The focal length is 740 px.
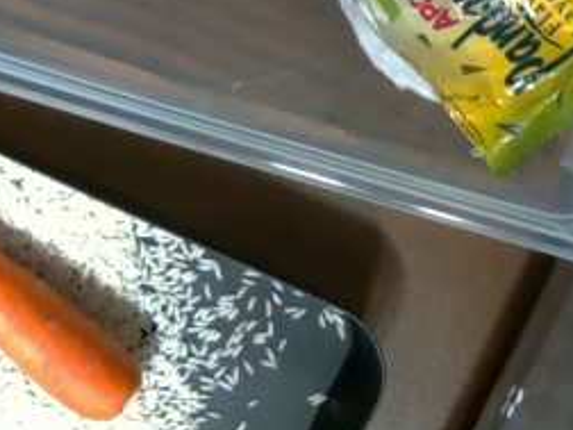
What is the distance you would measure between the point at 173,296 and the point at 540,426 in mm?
151

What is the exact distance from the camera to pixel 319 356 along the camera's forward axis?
0.935ft

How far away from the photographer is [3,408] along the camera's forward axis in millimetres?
294

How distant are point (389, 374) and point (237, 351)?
61 mm

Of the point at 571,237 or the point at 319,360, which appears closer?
the point at 571,237

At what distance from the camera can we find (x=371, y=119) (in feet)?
0.891

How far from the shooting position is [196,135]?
0.587 feet

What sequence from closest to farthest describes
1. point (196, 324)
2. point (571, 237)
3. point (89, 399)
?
point (571, 237) → point (89, 399) → point (196, 324)

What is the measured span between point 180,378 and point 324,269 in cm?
7.1

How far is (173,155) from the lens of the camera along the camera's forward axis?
279 millimetres

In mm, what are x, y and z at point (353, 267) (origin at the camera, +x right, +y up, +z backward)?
(26, -20, -282)

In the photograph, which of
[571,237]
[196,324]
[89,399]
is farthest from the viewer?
[196,324]

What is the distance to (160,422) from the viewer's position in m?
0.292

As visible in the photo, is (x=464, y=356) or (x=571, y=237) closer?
(x=571, y=237)

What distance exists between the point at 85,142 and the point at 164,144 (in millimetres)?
30

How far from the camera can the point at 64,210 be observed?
0.919ft

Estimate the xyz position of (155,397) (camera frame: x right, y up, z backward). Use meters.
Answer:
(-0.051, -0.072, -0.290)

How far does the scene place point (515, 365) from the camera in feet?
0.916

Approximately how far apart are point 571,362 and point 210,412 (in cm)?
14.2

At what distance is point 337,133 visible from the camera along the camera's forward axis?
27.3 cm

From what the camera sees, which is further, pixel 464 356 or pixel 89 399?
pixel 464 356

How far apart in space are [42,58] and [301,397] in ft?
0.527

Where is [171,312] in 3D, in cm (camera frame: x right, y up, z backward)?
(-4.4, -3.8, -28.4)
